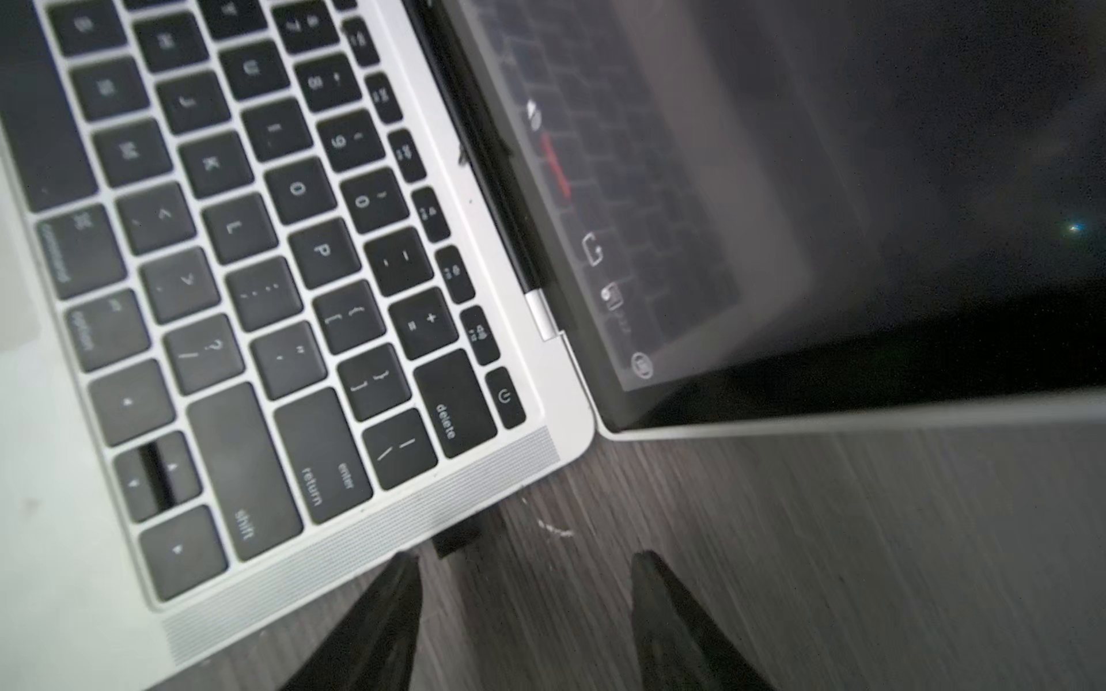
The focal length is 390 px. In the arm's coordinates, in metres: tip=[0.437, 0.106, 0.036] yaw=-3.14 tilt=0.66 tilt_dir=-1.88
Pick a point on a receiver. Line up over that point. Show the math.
Receiver: at (468, 531)
Spot straight below the gripper: (517, 540)
Error right in the image ~ -0.015 m
Error up in the image ~ 0.004 m
Image right, in the arm's axes = (cos(yaw), sin(yaw)) = (cos(-3.14), sin(-3.14)) = (-1.000, -0.002)
Image up, in the arm's axes = (-sin(yaw), cos(yaw)) = (0.002, -1.000)
Move = error right * image right + error up * image up = -0.015 * (-1.000, -0.002) + 0.004 * (0.002, -1.000) = (0.015, -0.004) m
Goal = tip + move = (0.437, 0.106) + (0.015, -0.004) = (0.452, 0.102) m
Distance to move = sqrt(0.015**2 + (-0.004)**2) = 0.016 m
Lined up before the move (within 0.02 m)? 0.016 < 0.02, so yes
